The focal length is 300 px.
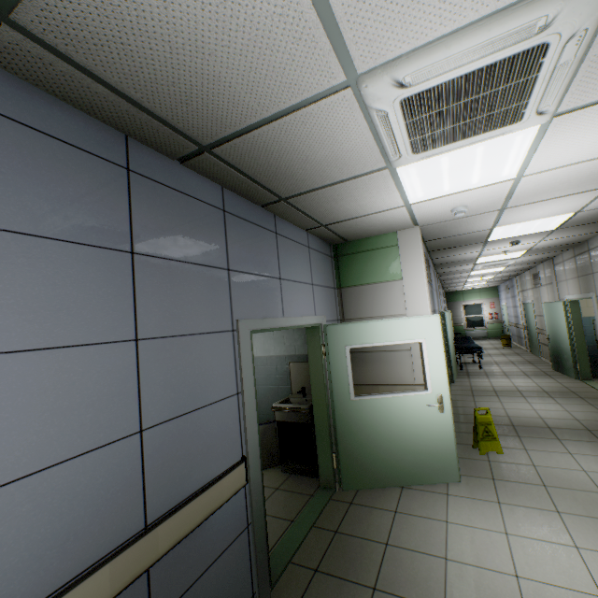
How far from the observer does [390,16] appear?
1.18 meters

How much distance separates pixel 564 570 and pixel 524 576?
0.34 meters

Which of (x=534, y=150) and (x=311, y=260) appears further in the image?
(x=311, y=260)

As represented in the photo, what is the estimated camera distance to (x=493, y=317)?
1888cm

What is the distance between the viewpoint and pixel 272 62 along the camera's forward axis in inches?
52.8

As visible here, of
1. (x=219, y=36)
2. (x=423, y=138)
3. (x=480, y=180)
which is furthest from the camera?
(x=480, y=180)

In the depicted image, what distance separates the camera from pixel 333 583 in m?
2.42

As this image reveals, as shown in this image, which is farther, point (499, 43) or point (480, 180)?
point (480, 180)

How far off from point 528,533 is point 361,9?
410 cm

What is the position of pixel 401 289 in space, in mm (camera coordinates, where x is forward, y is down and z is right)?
(4230, -139, 1448)

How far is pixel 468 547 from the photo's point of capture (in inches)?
105

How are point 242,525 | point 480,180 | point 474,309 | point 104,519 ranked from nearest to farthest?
1. point 104,519
2. point 242,525
3. point 480,180
4. point 474,309

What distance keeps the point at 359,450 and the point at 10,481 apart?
337cm

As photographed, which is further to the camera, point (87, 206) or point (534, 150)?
point (534, 150)

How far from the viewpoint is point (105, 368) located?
1.48 metres

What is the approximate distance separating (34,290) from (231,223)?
148cm

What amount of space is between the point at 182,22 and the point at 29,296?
1248 millimetres

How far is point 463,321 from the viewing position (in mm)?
19594

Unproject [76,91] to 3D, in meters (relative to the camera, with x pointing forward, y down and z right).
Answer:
(1.40, -0.97, -1.04)

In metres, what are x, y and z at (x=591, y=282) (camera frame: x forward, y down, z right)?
(6.34, -0.35, 6.21)

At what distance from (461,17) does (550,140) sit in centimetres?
157

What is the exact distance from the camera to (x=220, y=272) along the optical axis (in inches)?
91.4

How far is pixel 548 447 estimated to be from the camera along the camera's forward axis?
434cm
